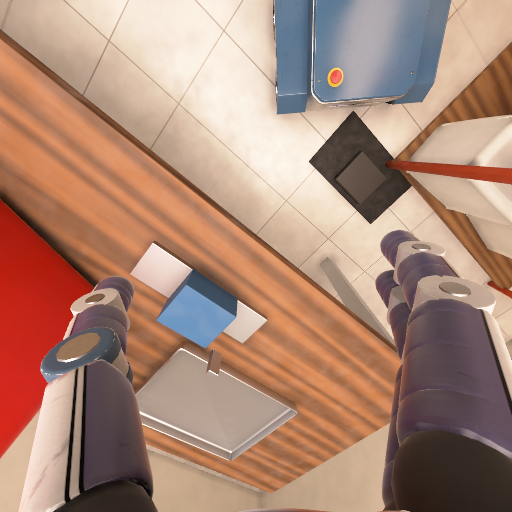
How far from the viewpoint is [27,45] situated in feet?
2.816

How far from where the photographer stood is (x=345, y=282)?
100.6cm

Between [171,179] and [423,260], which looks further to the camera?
[171,179]

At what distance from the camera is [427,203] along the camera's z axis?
3.576ft

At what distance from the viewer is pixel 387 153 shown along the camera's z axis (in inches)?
40.88

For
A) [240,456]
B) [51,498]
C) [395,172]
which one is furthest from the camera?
[395,172]

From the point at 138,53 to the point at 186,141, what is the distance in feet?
1.078

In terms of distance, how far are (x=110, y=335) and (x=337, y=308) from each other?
0.457m

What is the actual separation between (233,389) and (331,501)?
80.97 inches

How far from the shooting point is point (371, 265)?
4.191 feet

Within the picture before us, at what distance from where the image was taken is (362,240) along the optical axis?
121.5 cm

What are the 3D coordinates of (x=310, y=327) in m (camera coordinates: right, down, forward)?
(0.115, 0.150, 0.493)

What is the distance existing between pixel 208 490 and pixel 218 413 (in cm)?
214.9

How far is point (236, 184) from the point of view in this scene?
3.549ft

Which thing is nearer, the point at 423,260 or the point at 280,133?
the point at 423,260

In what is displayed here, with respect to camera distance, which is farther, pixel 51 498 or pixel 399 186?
pixel 399 186

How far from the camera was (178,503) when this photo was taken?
180.2 cm

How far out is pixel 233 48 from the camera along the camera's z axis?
2.884ft

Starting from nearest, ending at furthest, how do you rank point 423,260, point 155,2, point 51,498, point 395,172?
point 51,498 → point 423,260 → point 155,2 → point 395,172

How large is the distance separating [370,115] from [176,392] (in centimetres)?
121.0

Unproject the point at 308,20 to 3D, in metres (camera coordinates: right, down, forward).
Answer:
(0.156, -0.698, 0.695)

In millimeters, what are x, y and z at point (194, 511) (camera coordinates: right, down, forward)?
(-481, 1998, 1832)

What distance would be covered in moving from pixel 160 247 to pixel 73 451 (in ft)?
1.238
